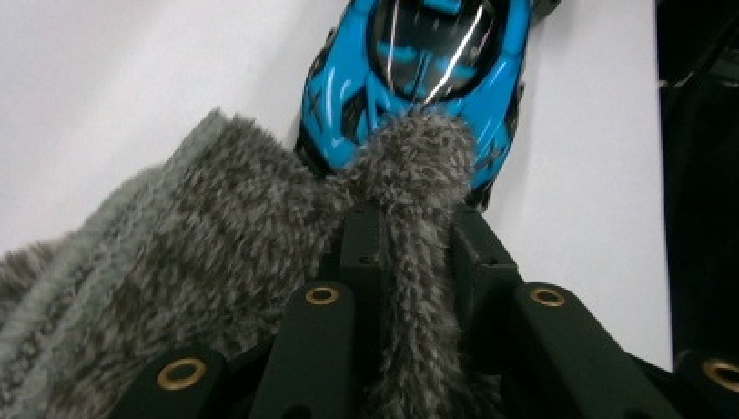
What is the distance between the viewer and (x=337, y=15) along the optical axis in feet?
0.547

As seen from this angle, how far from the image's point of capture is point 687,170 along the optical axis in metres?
0.222

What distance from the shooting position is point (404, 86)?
12.1cm

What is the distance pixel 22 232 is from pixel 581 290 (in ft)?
0.585

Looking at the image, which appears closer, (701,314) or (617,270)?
(617,270)

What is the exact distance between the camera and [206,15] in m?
0.162

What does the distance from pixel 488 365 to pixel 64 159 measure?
14.7 cm

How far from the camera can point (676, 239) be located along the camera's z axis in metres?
0.200

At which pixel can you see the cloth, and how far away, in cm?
(215, 261), 8.9 cm

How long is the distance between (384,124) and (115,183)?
3.75 inches

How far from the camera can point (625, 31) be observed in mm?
173

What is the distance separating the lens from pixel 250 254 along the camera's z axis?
90 mm

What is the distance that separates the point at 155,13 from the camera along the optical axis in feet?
0.529

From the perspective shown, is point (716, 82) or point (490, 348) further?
point (716, 82)

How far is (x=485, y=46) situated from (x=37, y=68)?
16.3 cm

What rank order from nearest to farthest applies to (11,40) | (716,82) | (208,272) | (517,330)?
(517,330) → (208,272) → (11,40) → (716,82)

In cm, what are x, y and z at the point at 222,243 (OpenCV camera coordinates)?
(-3.3, 0.8, 9.0)

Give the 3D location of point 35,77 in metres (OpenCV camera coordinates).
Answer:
(-0.123, -0.049, 0.146)
